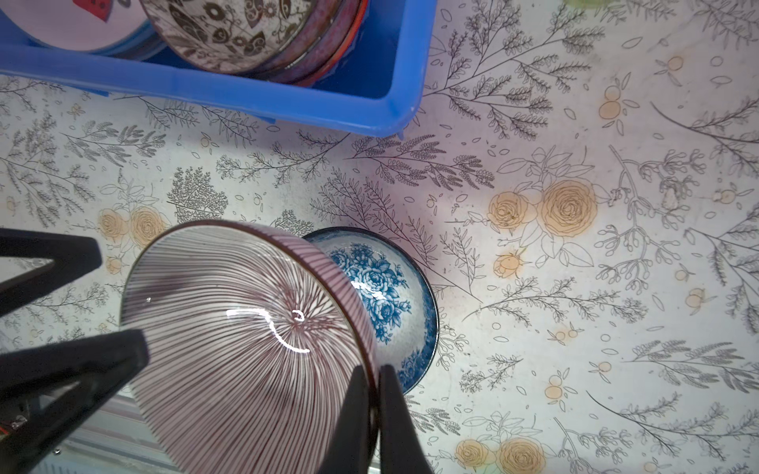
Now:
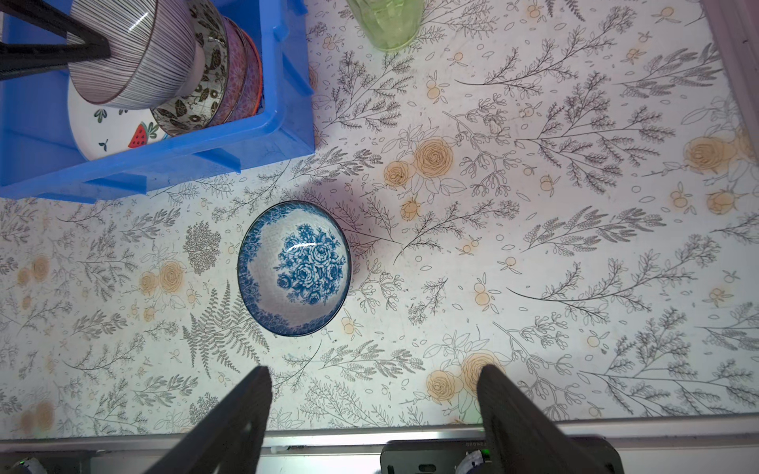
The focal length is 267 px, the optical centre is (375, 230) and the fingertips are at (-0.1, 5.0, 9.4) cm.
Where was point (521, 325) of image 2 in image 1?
[583, 430]
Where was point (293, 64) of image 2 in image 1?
out of view
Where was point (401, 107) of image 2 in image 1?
[551, 112]
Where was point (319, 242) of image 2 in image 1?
[376, 269]
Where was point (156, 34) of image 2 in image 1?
out of view
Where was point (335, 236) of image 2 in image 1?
[403, 273]
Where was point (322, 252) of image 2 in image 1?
[376, 280]
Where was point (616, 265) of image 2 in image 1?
[718, 410]
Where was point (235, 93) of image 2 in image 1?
[322, 17]
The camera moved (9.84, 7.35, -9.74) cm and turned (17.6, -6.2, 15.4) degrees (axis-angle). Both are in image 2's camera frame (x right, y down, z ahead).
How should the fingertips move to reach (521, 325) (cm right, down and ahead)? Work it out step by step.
Match in image 1: (583, 430)
Lens distortion: small
Corrected for the turn = (583, 430) rotated by (-17.6, 6.2, -15.4) degrees = (808, 534)
Shift in x = 808 - 521 = 287 px
Pixels from centre = 808 - 375 = 433 px
Depth = (focal length * move right - pixels from centre * move ahead) / shift = (267 * 9.84 - 433 * (-9.74)) / 287 = (2627.28 - (-4217.42)) / 287 = 6844.7 / 287 = 23.8 cm
Right of the camera: about 13.0 cm
Down from the camera: about 8.0 cm
From the fingertips = (right, down, depth) - fingertips = (13.0, 8.0, 23.8) - (-0.1, 5.0, 9.4) = (13.1, 3.0, 14.4) cm
If I closed now, would that point be between the fingertips? no
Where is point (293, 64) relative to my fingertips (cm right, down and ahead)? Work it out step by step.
Match in image 1: out of view, so can't triangulate
Depth by eye: about 25.3 cm
Right of the camera: about -7.7 cm
Down from the camera: about -14.8 cm
From the fingertips = (right, down, depth) - fingertips = (-7.7, -14.8, 25.3) - (-0.1, 5.0, 9.4) = (-7.6, -19.8, 15.9) cm
If I closed now, would that point be between the fingertips? no
